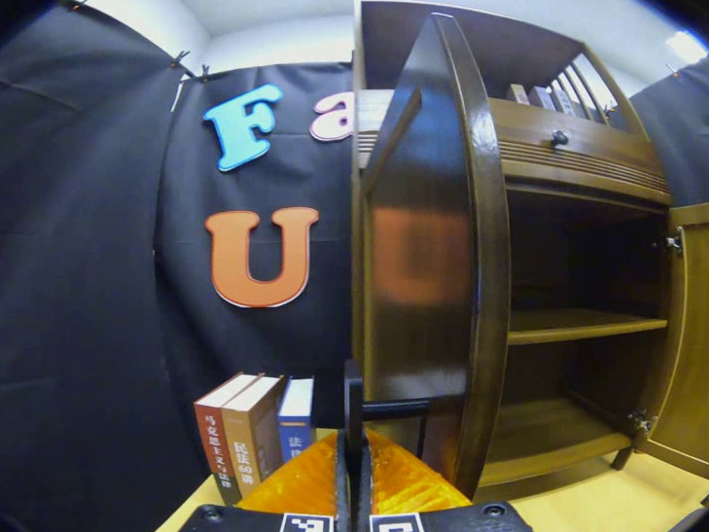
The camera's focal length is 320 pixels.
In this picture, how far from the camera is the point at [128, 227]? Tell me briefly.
62.6 centimetres from the camera.

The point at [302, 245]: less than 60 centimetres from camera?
No.

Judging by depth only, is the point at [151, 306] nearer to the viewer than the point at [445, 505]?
No.

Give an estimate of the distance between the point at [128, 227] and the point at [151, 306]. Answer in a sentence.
The distance is about 24.2 centimetres.

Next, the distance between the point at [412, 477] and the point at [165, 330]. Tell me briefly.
Roughly 89.6 centimetres in a straight line.

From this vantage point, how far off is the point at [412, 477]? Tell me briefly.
Estimated at 8.2 centimetres.

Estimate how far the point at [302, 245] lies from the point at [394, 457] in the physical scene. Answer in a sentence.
I'd say 71.6 centimetres.

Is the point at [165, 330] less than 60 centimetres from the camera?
No.

